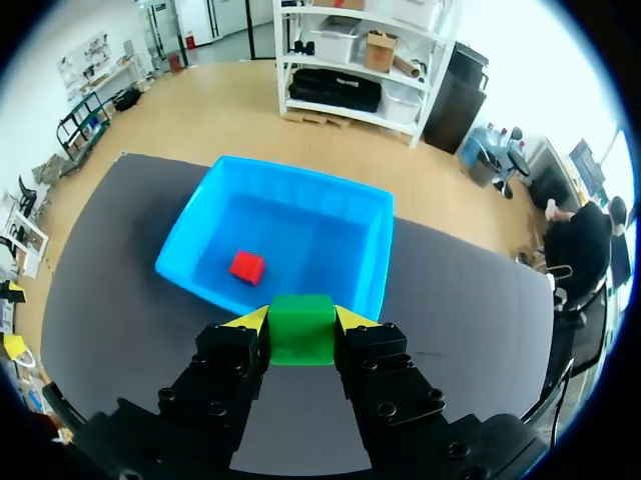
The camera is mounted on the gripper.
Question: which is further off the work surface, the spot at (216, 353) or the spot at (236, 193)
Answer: The spot at (216, 353).

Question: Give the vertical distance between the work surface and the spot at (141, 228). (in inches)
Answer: Around 0.0 inches.

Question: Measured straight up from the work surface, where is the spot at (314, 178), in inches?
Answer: Around 2.8 inches.

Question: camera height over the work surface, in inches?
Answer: Around 10.0 inches.

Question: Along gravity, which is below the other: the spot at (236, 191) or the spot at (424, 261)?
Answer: The spot at (424, 261).

